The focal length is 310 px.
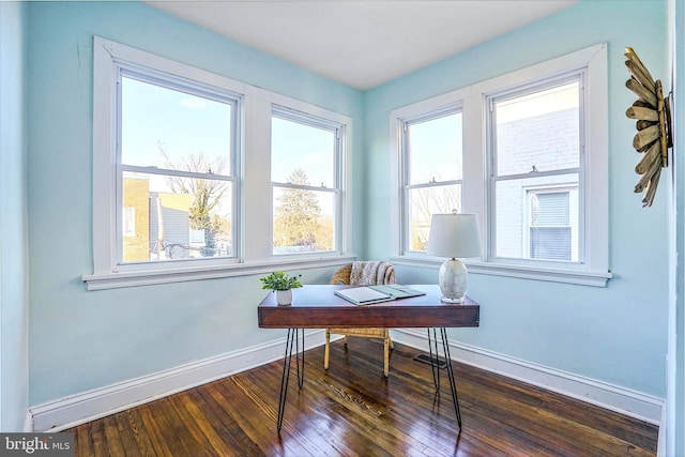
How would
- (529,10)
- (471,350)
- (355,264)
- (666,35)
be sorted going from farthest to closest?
(355,264), (471,350), (529,10), (666,35)

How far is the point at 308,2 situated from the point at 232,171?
4.63 ft

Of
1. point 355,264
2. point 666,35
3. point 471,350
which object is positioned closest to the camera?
point 666,35

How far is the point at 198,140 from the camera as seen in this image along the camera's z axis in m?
2.50

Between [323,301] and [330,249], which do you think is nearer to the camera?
[323,301]

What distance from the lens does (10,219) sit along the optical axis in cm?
138

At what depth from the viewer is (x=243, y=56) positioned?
8.76 ft

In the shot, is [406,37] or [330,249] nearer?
[406,37]

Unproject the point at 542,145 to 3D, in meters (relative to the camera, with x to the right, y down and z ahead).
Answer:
(1.57, -0.66, 2.42)

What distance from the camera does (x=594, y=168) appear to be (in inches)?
83.1

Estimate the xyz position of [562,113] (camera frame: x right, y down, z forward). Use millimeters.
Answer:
(1663, -866, 2330)

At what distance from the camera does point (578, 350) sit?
7.18 ft

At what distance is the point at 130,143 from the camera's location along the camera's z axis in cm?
218

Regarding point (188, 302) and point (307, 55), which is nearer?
point (188, 302)

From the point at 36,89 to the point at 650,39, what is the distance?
3709 millimetres

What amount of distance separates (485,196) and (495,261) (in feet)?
1.87

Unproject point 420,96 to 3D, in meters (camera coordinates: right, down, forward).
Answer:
(0.79, -1.33, 3.12)

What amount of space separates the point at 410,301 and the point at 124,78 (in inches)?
97.4

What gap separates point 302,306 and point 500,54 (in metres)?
2.58

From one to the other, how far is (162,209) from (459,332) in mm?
2687

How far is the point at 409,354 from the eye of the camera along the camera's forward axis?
2.93 metres

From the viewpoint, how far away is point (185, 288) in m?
2.36

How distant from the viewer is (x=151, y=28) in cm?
220
